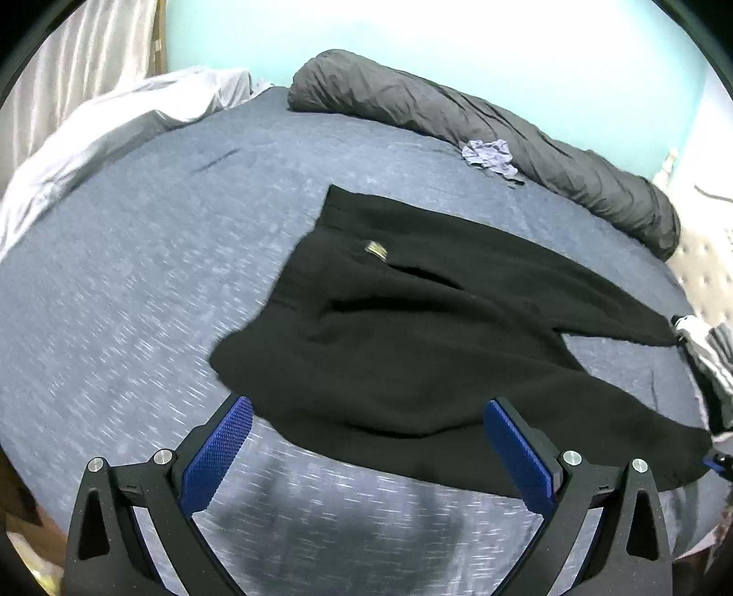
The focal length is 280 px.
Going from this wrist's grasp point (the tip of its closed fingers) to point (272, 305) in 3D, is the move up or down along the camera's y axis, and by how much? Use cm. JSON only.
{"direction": "up", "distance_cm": 4.0}

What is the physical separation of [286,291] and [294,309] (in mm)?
20

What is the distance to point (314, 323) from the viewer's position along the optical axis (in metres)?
0.250

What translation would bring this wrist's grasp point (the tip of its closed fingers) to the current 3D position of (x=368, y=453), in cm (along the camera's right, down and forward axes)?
(0.1, 7.1, 6.3)

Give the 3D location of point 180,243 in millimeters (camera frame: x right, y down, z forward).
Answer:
(-235, -86, 292)

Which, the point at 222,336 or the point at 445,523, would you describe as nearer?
the point at 445,523

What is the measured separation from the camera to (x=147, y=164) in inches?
16.21

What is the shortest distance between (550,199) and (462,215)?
1.748 ft

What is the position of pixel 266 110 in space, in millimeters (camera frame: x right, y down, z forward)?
(-352, -703, 756)

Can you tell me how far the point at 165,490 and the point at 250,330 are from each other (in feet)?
0.638

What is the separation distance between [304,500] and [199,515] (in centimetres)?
8.1

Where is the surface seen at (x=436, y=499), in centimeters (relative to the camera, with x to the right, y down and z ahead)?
(5.4, 14.7, 18.1)

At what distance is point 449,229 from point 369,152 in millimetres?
346

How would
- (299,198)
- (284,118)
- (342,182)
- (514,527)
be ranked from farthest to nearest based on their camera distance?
(284,118)
(342,182)
(299,198)
(514,527)

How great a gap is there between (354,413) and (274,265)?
186 mm

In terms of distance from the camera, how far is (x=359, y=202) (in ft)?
1.200

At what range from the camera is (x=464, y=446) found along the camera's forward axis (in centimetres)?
20.8

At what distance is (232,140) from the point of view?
542 millimetres

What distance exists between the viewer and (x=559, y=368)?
0.898ft

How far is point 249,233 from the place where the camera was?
329 mm

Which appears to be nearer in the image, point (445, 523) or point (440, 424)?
point (445, 523)

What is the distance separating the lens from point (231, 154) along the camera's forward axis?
1.593ft

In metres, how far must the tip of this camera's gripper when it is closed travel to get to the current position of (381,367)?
0.115

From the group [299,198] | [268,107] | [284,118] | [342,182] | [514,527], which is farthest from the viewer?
[268,107]

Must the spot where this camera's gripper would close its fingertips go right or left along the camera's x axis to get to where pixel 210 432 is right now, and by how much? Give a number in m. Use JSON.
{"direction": "left", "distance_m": 0.052}

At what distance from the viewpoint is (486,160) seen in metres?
0.718

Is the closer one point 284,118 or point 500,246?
point 500,246
